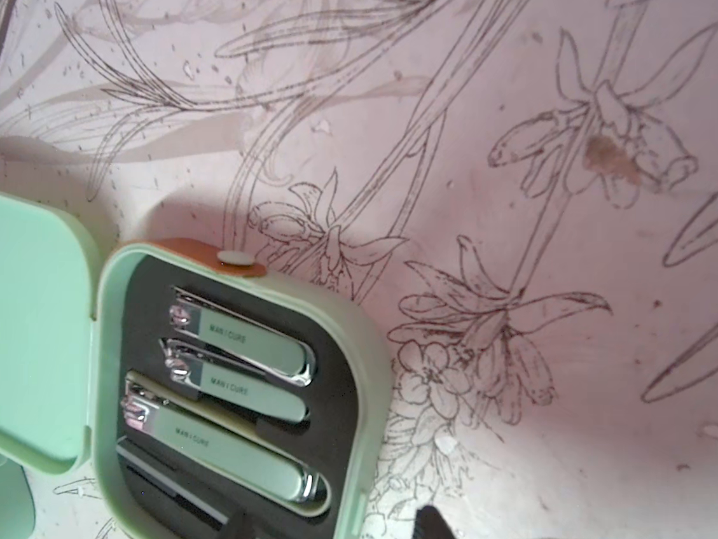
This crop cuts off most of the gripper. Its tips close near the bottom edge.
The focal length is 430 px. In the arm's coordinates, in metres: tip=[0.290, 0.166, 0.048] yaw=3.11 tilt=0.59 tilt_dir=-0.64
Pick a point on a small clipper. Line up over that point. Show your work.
Small clipper: at (205, 370)
Where the gripper would land: (398, 453)
Gap right in the picture: about -0.059 m
Gap up in the picture: about 0.019 m
Picture right, in the arm's axes = (cos(yaw), sin(yaw)) = (cos(3.11), sin(3.11)) = (-1.000, 0.032)
Picture up, in the arm's axes = (-sin(yaw), cos(yaw)) = (-0.032, -1.000)
Move = gap right * picture right + gap up * picture up = -0.059 * (-1.000, 0.032) + 0.019 * (-0.032, -1.000) = (0.058, -0.021) m
New position = tip + move = (0.290, 0.166) + (0.058, -0.021) = (0.348, 0.145) m
Distance to move = sqrt(0.058^2 + (-0.021)^2) = 0.062 m
Lined up before the move (within 0.02 m)? 0.062 >= 0.02, so no
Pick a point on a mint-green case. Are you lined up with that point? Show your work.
Mint-green case: at (10, 293)
Where the gripper would land: (398, 453)
Gap right in the picture: about -0.158 m
Gap up in the picture: about 0.036 m
Picture right, in the arm's axes = (cos(yaw), sin(yaw)) = (cos(3.11), sin(3.11)) = (-1.000, 0.032)
Picture up, in the arm's axes = (-sin(yaw), cos(yaw)) = (-0.032, -1.000)
Move = gap right * picture right + gap up * picture up = -0.158 * (-1.000, 0.032) + 0.036 * (-0.032, -1.000) = (0.157, -0.041) m
New position = tip + move = (0.290, 0.166) + (0.157, -0.041) = (0.447, 0.125) m
Distance to move = sqrt(0.157^2 + (-0.041)^2) = 0.162 m
Lined up (within 0.02 m)? 0.162 >= 0.02, so no
